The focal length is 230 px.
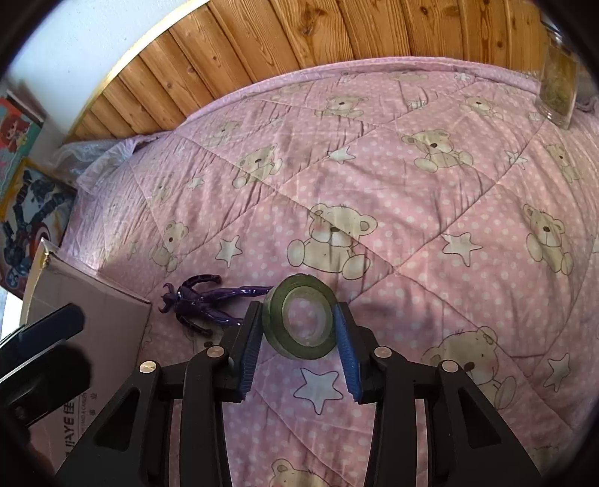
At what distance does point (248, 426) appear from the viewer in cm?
11.5

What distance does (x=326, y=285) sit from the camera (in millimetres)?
130

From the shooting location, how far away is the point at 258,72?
1.012 ft

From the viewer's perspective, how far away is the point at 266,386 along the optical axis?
0.413 feet

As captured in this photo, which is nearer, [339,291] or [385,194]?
[339,291]

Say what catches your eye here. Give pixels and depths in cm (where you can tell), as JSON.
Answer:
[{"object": "pink quilt", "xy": [430, 194], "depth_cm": 14.6}, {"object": "cardboard box", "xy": [93, 336]}, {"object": "green tape roll", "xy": [302, 322], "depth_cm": 12.0}]

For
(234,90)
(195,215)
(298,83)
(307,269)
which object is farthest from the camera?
(234,90)

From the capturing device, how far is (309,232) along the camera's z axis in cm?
16.7

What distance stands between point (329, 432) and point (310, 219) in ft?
0.48

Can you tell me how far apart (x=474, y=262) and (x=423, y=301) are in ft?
0.14

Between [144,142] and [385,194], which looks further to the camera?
[144,142]

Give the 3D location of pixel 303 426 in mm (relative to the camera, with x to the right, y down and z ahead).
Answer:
(4, 105, 106)

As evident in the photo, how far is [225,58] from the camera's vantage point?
28.3 centimetres

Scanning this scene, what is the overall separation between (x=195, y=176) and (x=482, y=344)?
33.1 centimetres

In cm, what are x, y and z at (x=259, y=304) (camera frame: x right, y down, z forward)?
(-1.9, 2.8, 11.2)

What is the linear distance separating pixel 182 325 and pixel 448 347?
193 millimetres

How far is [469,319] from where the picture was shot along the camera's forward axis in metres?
0.10

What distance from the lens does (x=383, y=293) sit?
0.423 feet
